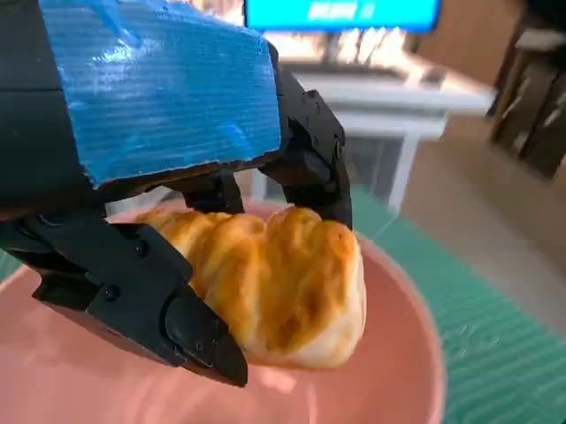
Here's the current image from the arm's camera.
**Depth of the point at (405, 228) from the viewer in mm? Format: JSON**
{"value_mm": 413}

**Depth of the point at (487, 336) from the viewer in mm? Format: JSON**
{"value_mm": 273}

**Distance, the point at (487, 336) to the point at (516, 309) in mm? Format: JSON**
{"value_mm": 52}

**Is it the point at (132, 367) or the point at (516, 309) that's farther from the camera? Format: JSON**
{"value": "point at (516, 309)"}

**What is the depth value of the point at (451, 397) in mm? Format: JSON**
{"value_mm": 227}

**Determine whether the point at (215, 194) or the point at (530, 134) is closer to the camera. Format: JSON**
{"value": "point at (215, 194)"}

